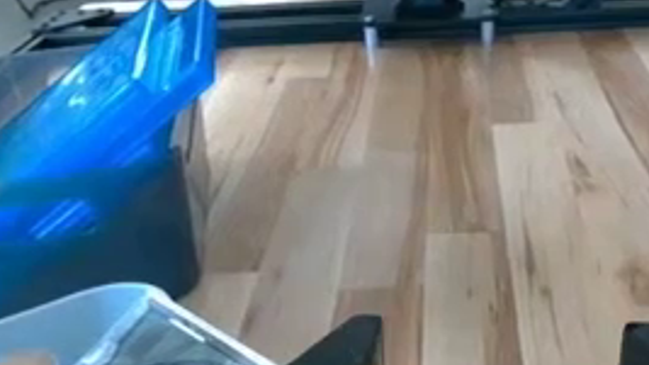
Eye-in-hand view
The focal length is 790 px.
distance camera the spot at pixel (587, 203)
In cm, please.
45.7 cm, roughly.

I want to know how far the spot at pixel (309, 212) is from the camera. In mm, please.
Looks like 486 mm.

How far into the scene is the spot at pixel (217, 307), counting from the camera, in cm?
It's 40.6 cm away.

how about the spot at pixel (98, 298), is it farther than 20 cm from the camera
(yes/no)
yes

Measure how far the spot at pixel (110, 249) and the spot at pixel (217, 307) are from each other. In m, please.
About 0.061 m.

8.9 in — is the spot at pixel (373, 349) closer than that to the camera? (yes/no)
yes

